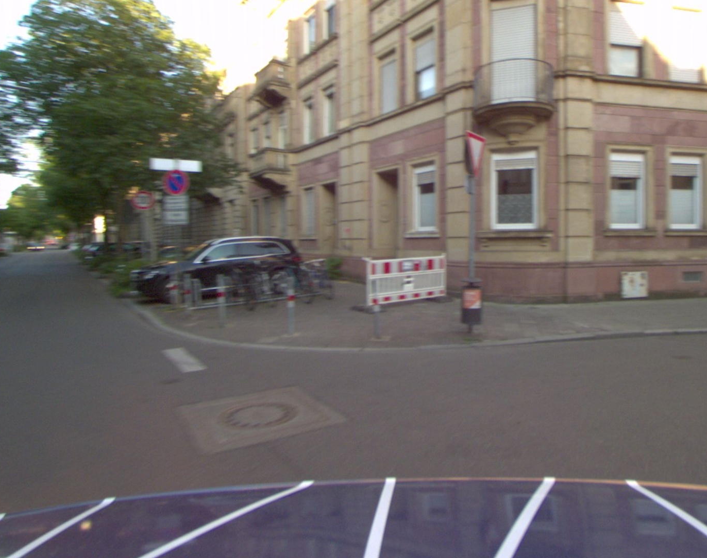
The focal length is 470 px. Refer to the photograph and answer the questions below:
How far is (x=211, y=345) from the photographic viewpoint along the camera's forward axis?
8.25 meters

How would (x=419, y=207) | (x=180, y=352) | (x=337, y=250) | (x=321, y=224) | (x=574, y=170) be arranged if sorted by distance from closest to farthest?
(x=180, y=352), (x=574, y=170), (x=419, y=207), (x=337, y=250), (x=321, y=224)

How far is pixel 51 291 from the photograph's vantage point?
1811 cm

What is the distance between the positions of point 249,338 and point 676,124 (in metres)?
10.8

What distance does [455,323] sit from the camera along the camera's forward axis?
9.07 m

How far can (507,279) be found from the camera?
10249 mm

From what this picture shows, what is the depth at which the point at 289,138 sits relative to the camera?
19.1 m

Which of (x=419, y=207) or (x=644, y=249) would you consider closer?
(x=644, y=249)

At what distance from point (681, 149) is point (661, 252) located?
252 centimetres

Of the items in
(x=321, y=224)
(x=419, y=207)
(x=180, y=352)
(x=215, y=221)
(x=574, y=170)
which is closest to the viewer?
(x=180, y=352)

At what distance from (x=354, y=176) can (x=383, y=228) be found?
320 centimetres

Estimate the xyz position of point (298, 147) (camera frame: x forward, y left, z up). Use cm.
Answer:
(1898, 212, 537)

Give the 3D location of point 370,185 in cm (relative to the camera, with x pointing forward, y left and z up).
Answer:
(1457, -59, 297)

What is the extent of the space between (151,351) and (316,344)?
2606 millimetres

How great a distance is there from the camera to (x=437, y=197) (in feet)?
38.8

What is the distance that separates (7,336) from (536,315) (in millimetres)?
10282

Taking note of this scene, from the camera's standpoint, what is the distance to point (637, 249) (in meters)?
10.4

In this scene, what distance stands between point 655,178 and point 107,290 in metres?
17.5

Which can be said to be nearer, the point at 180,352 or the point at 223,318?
the point at 180,352

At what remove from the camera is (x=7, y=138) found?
27.9 metres

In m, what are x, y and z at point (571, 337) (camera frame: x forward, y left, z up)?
(7.88, -3.78, -1.00)

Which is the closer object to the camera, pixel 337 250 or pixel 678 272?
pixel 678 272

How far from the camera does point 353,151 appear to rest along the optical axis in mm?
14965
